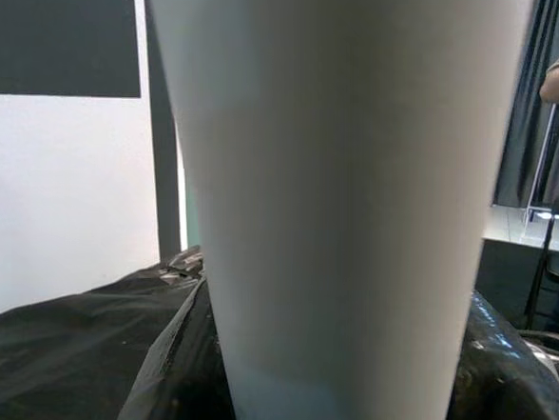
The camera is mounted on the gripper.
camera depth of the surface at (267, 256) ... 58 mm
the surface at (285, 359) distance from the surface at (267, 256) ... 18 mm
depth at the surface at (475, 390) ... 62 mm
camera depth of the surface at (267, 417) ... 62 mm
